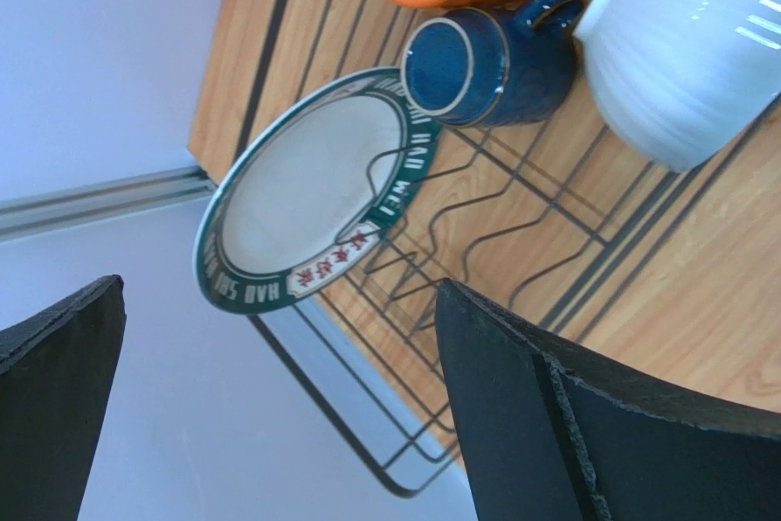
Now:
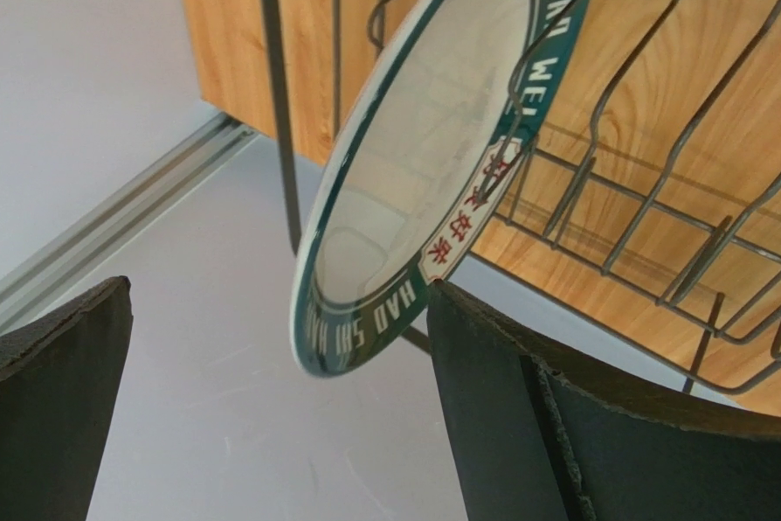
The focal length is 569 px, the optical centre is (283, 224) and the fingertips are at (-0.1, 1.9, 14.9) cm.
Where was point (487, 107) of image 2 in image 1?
[359, 197]
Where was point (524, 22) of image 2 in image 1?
[394, 151]
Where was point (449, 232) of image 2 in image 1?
[315, 268]
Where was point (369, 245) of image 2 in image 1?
[260, 235]
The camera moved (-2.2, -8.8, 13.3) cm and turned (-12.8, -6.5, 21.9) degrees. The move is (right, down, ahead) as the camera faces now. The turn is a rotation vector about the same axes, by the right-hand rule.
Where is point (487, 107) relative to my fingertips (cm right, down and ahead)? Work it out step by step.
Same point in image 1: (359, 197)
Lens distortion: small
Without the rotation = (359, 197) rotated by (12.8, 6.5, -21.9) degrees = (388, 26)
Disparity in x = 388 − 487 = -99 px
Pixels from centre = 388 − 283 = 105 px
Depth = (focal length × move right − pixels from centre × move ahead) / disparity = (569 × (-2.2) − 105 × 13.3) / (-99) = (-1251.8 − 1396.5) / (-99) = -2648.3 / (-99) = 26.8 cm
Right of the camera = (x − centre x) × depth / focal length = (487 − 283) × 26.8 / 569 = 9.6 cm
Down from the camera = (y − centre y) × depth / focal length = (107 − 224) × 26.8 / 569 = -5.5 cm
Offset = (right, down, depth) − fingertips = (9.6, -5.5, 26.8) − (-0.1, 1.9, 14.9) = (9.7, -7.4, 11.9) cm
If I closed now, would that point be between the fingertips? no
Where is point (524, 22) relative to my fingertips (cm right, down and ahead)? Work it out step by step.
Same point in image 1: (394, 151)
Lens distortion: small
Without the rotation = (394, 151) rotated by (12.8, 6.5, -21.9) degrees = (406, -39)
Disparity in x = 406 − 524 = -118 px
Pixels from centre = 406 − 283 = 123 px
Depth = (focal length × move right − pixels from centre × move ahead) / disparity = (569 × (-2.2) − 123 × 13.3) / (-118) = (-1251.8 − 1635.9) / (-118) = -2887.7 / (-118) = 24.5 cm
Right of the camera ≈ 10.5 cm
Down from the camera ≈ -8.8 cm
Offset = (right, down, depth) − fingertips = (10.5, -8.8, 24.5) − (-0.1, 1.9, 14.9) = (10.6, -10.7, 9.6) cm
If I closed now, would that point be between the fingertips? no
